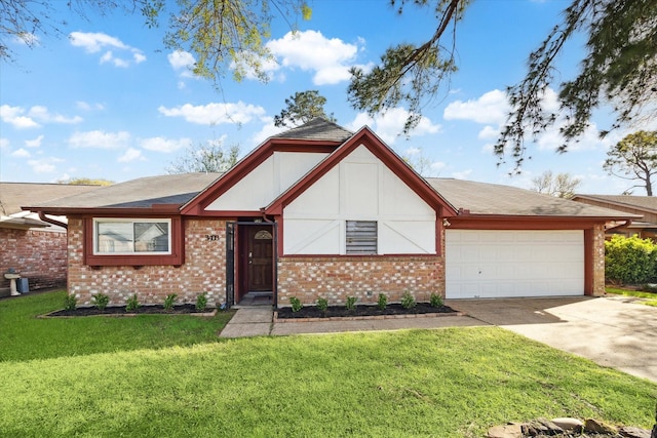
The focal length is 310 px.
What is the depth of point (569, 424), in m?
3.045
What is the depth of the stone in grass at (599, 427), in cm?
297.7
